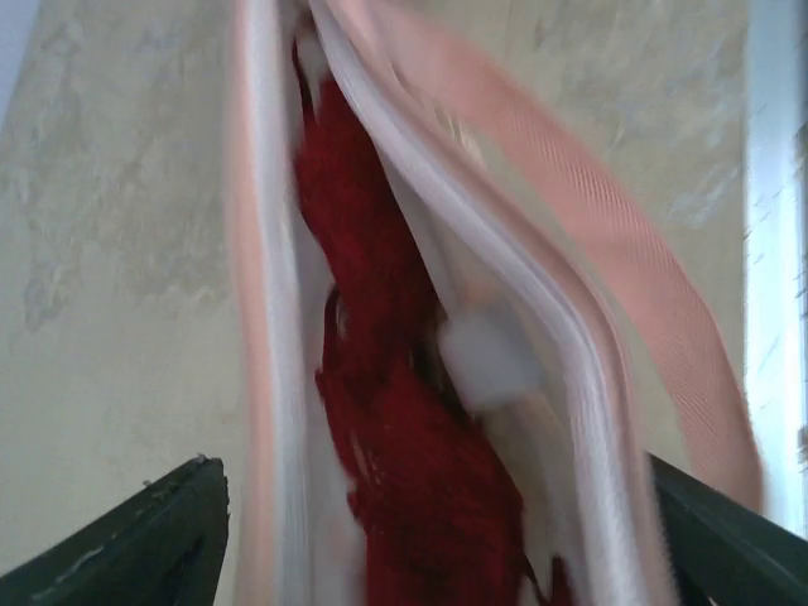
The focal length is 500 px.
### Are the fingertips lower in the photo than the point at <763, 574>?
no

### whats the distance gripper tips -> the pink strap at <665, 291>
6.7in

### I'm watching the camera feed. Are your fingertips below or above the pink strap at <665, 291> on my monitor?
below

